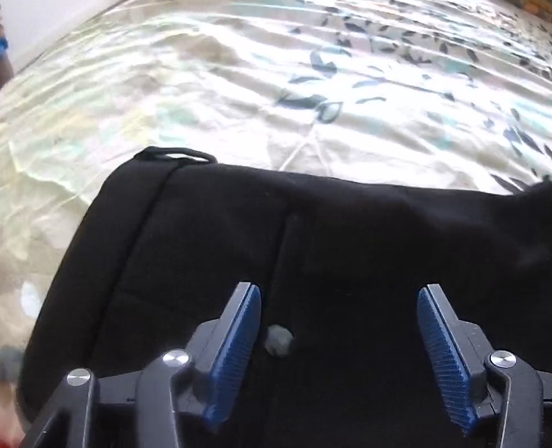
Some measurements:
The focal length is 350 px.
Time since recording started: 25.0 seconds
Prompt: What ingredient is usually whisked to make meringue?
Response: Egg whites, with sugar

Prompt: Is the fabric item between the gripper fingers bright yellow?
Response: No, it is black.

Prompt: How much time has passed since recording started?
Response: 25.0 seconds

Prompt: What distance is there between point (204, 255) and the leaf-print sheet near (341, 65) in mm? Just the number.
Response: 284

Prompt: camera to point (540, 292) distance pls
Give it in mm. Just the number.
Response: 152

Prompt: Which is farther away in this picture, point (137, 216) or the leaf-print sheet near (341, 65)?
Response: leaf-print sheet near (341, 65)

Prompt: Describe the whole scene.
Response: A black fabric item with a small loop on its top edge lies on a rumpled, light-coloured cloth printed with dark leaves. Two gripper fingers with blue inner pads reach in from the bottom of the view. A small greyish round spot or fastener shows on the black fabric.

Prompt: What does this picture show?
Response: A gripper with two blue-padded fingers is held over a black fabric item lying on a pale, leaf-patterned cloth.

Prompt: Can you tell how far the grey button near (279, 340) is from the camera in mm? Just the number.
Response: 139

